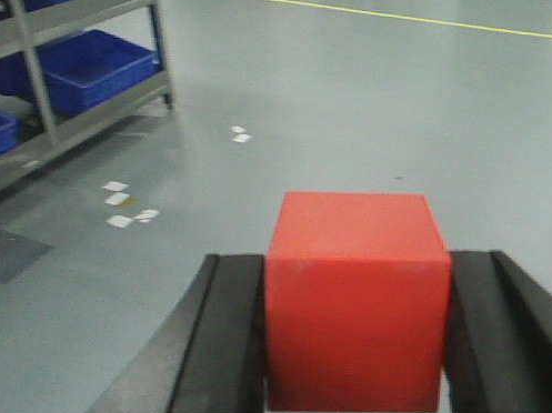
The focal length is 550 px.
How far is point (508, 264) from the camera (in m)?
0.110
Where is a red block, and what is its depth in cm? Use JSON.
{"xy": [357, 264], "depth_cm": 9.9}
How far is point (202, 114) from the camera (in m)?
2.325
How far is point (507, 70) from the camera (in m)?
2.796
